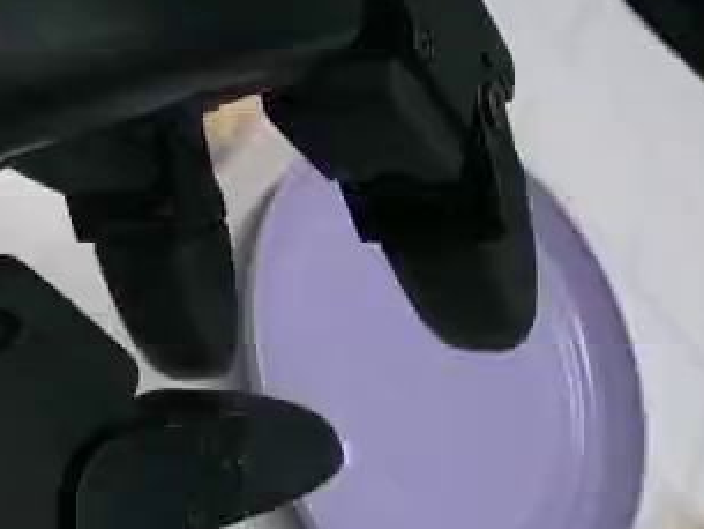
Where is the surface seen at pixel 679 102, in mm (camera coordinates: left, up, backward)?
(-199, 98, -546)

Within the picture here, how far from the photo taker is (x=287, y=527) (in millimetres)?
285

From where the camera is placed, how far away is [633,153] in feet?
1.614

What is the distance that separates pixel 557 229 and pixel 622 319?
4.7 cm

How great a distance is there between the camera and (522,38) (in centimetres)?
46.4

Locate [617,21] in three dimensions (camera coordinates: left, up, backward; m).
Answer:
(-0.157, 0.144, -0.533)

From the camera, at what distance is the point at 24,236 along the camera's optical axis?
26.5 centimetres

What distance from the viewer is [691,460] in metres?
0.429

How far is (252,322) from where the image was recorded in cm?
28.5

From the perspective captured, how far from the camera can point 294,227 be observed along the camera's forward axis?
319 mm

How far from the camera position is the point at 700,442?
0.439m

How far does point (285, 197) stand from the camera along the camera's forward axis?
31.5 cm

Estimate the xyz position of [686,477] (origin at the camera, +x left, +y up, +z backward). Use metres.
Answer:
(-0.158, -0.101, -0.422)
